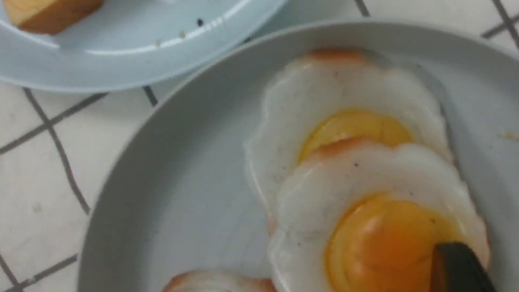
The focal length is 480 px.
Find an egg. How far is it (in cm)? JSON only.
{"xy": [374, 202], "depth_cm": 15.0}
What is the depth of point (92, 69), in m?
0.168
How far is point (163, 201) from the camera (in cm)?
17.3
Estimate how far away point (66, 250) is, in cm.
18.1
